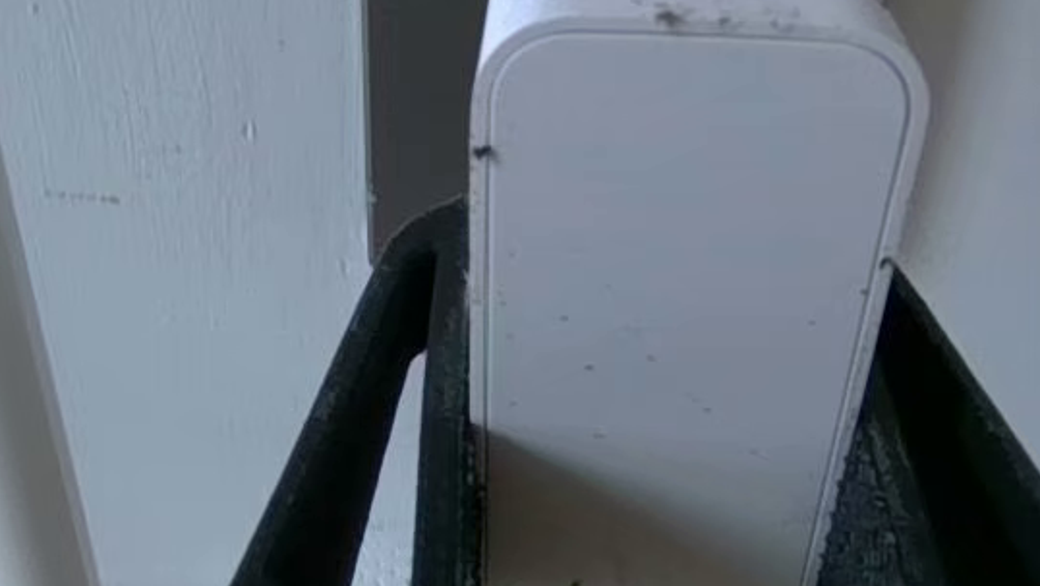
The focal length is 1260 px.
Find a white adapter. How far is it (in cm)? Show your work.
Location: (698, 93)
Opposite edges: (472, 218), (895, 245)
Span in the image = sqrt((895 - 472)^2 + (245 - 218)^2) = 424 px
Physical span: about 3.0 cm
Distance from the camera = focal length * physical span / span in the image = 1260 * 3.0 / 424 = 8.9 cm
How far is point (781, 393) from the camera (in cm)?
9.8
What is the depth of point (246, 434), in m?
0.26
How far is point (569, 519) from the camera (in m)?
0.10
